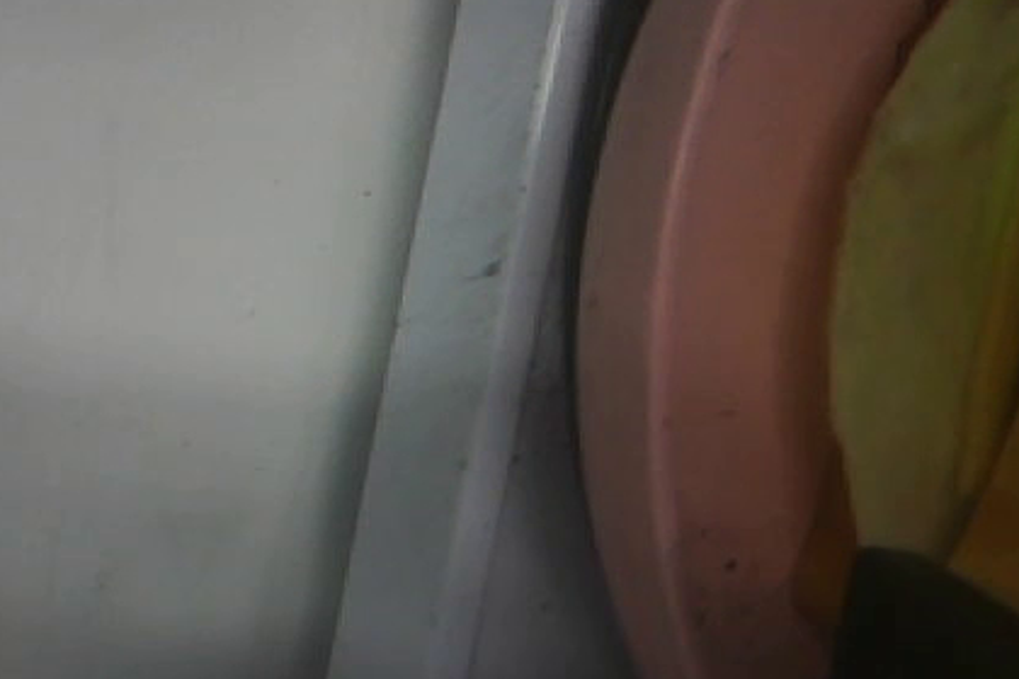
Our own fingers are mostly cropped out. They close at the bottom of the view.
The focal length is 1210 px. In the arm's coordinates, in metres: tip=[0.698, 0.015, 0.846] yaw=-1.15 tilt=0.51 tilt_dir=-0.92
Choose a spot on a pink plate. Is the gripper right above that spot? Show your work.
Pink plate: pixel (784, 10)
Spot straight below the gripper: (120, 381)
Gap right in the picture ≈ 0.095 m
Gap up in the picture ≈ 0.061 m
Picture right, in the arm's axes = (cos(yaw), sin(yaw)) = (cos(-1.15), sin(-1.15)) = (0.408, -0.913)
Picture up, in the arm's axes = (-sin(yaw), cos(yaw)) = (0.913, 0.408)
Move = gap right × picture right + gap up × picture up = 0.095 × (0.408, -0.913) + 0.061 × (0.913, 0.408) = (0.094, -0.062) m
Goal = tip + move = (0.698, 0.015) + (0.094, -0.062) = (0.792, -0.047) m
Distance to move = √(0.094² + (-0.062)²) = 0.113 m
Lined up (within 0.02 m)? 0.113 ≥ 0.02, so no
